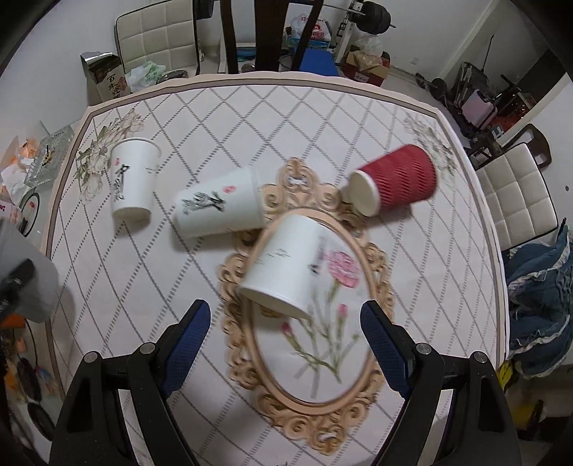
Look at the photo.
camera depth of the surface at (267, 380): 215 mm
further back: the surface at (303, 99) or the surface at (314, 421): the surface at (303, 99)
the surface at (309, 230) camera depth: 211 mm
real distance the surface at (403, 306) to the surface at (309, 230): 175 mm
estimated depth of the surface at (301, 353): 229 mm
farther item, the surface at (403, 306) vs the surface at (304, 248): the surface at (403, 306)
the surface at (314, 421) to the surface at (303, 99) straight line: 494 mm
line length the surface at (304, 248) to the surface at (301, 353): 123 mm
